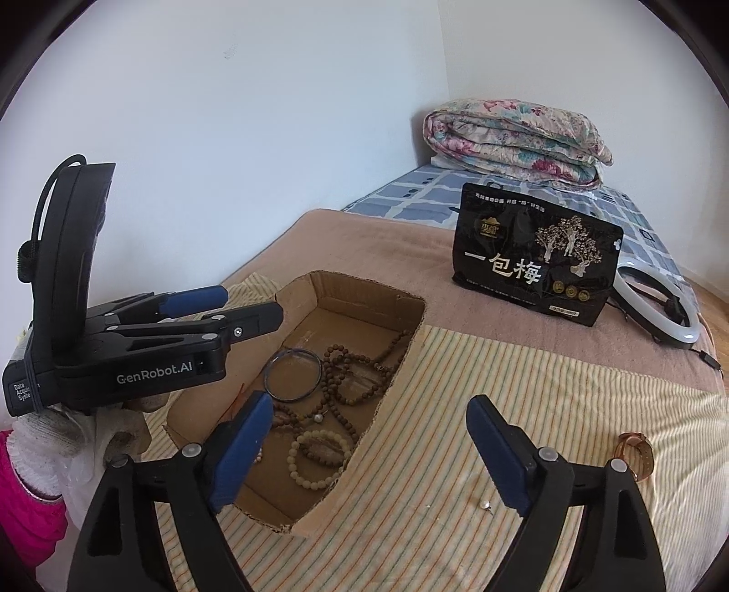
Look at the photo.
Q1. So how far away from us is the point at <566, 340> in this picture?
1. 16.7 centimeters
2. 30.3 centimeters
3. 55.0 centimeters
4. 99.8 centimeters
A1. 2.

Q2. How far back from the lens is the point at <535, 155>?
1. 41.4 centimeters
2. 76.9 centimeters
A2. 2.

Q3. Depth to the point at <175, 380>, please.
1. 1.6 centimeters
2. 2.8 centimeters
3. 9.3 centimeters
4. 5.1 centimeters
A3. 3.

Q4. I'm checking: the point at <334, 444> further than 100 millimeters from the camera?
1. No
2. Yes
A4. 2.

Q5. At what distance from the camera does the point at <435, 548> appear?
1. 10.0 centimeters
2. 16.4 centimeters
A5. 2.

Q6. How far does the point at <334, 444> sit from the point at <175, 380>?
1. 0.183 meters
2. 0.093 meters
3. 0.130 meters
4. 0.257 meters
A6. 1.

